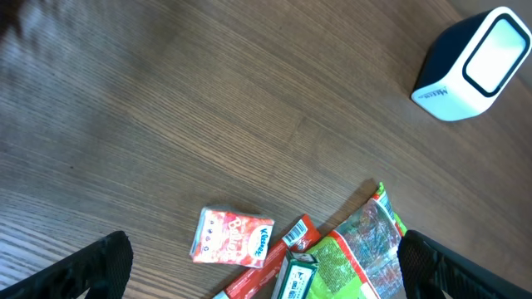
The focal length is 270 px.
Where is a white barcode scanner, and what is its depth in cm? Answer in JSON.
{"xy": [479, 51], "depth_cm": 32.3}
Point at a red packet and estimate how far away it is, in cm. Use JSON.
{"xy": [231, 239], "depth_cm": 26.0}
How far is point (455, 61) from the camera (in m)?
0.324
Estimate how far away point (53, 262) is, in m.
0.236
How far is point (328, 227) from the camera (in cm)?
33.7
